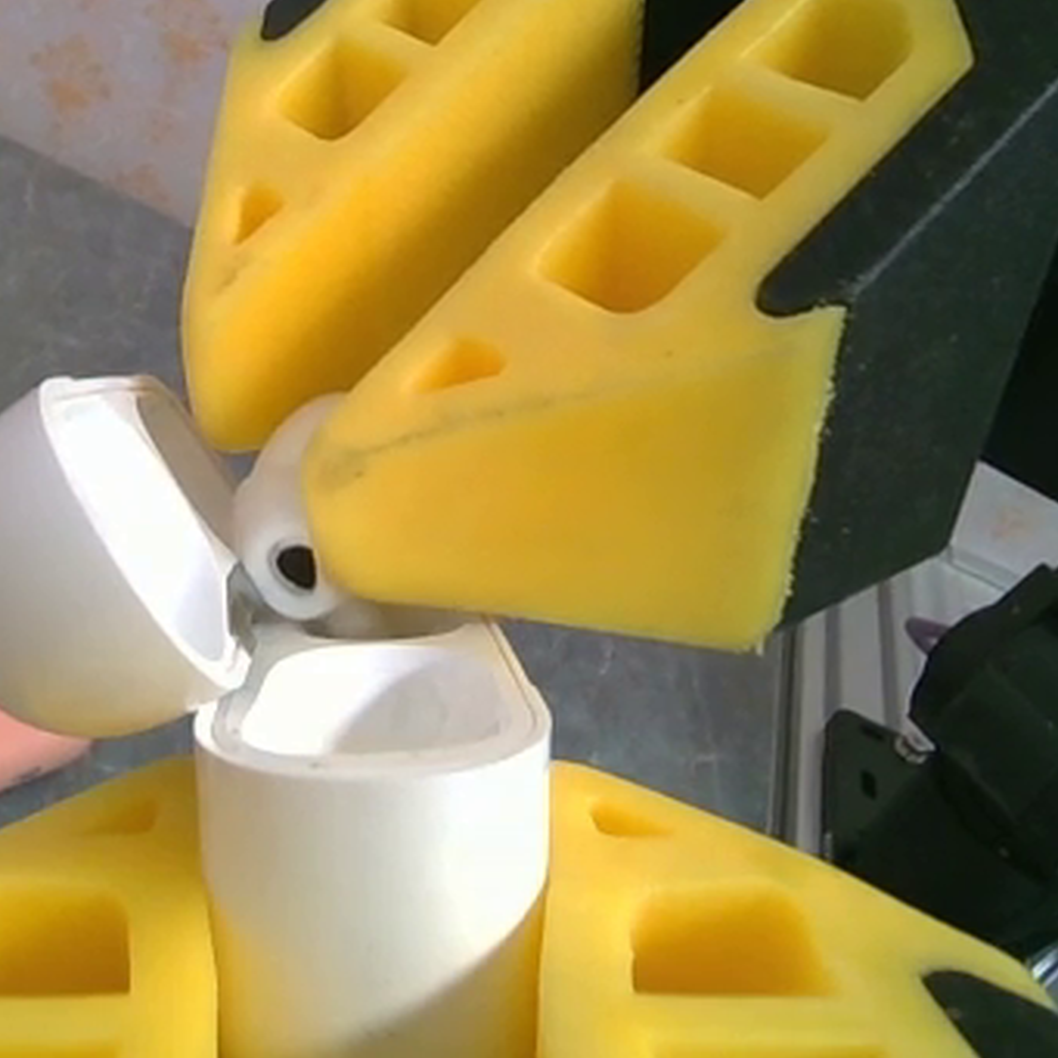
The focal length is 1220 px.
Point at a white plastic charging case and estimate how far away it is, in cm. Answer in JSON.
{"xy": [76, 544], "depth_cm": 6.5}
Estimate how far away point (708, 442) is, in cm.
8.4
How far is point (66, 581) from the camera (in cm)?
6.5
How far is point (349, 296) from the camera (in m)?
0.11
